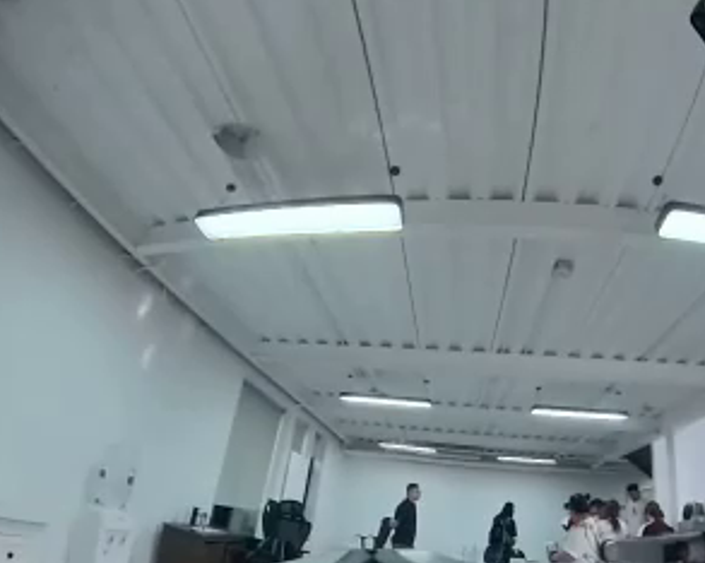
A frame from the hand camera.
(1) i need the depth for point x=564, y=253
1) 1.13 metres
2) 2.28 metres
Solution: 2) 2.28 metres
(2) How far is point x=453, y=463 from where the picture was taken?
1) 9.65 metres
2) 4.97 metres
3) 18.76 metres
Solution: 2) 4.97 metres
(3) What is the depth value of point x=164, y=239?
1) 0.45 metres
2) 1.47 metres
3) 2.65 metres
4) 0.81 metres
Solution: 3) 2.65 metres
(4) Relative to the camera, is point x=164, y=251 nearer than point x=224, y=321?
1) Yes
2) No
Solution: 1) Yes
